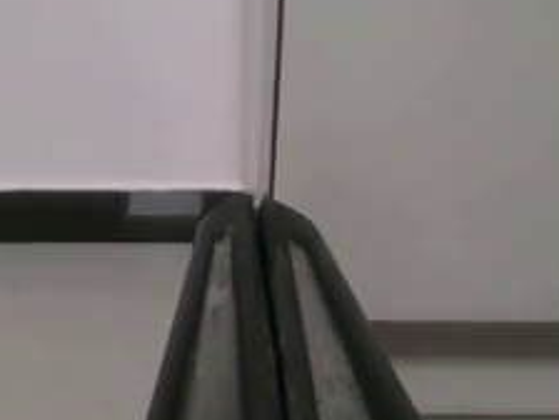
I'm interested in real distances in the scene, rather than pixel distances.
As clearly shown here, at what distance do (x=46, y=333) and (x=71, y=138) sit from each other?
0.182m

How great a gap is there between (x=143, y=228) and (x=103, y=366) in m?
0.160

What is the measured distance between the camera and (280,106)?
1.612 feet

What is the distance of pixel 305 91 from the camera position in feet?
1.600

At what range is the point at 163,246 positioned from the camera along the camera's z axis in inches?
31.42

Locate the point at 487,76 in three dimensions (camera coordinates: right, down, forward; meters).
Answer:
(0.119, -0.077, 0.494)

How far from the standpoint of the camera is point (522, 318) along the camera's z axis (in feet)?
2.023

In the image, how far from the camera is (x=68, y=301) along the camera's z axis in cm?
74.8

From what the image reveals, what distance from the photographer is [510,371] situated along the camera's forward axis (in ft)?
2.371

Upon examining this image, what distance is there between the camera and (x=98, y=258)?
788 mm

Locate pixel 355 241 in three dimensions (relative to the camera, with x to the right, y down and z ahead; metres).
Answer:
(0.049, 0.022, 0.558)

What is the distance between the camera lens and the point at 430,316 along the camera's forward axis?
1.988 ft

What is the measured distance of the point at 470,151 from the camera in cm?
52.5

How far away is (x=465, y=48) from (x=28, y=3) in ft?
1.241

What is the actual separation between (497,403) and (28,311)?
0.425 m

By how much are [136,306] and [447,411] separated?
291 millimetres

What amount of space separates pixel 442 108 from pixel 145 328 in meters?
0.357

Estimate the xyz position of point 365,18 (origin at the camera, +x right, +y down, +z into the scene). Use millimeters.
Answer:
(46, -105, 466)
